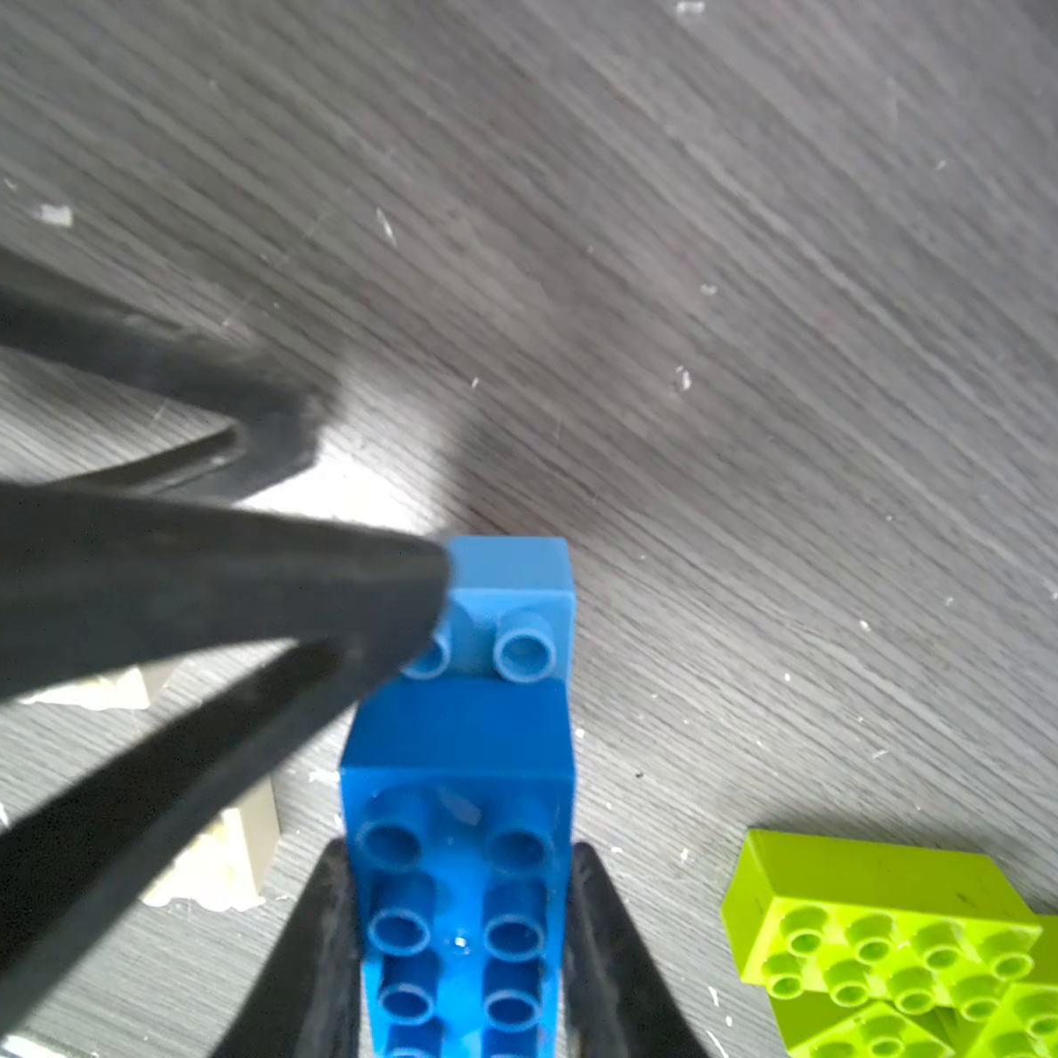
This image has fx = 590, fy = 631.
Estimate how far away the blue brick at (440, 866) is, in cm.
7.6
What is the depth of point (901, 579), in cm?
12.3
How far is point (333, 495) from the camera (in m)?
0.122
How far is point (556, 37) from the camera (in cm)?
9.0
